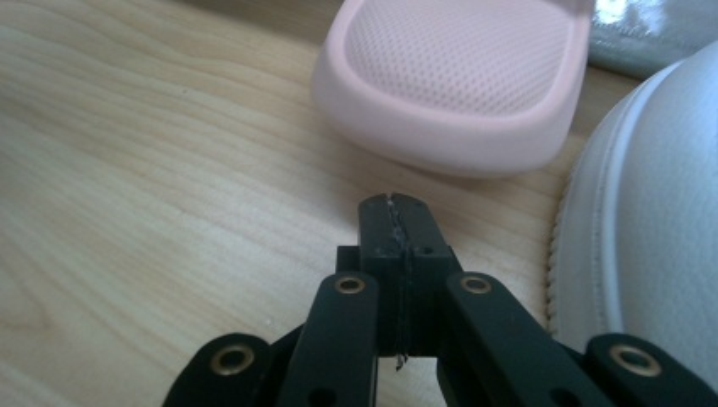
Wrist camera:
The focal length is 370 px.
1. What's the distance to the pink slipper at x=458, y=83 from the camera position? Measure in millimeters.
106 millimeters
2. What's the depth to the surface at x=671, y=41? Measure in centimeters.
17.6 centimeters
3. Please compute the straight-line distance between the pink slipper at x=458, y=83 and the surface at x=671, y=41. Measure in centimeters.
14.7 centimeters
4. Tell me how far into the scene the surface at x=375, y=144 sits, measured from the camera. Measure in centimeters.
11.0 centimeters
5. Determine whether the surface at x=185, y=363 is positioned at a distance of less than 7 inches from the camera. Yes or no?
Yes
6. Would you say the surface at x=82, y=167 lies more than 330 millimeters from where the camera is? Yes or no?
No
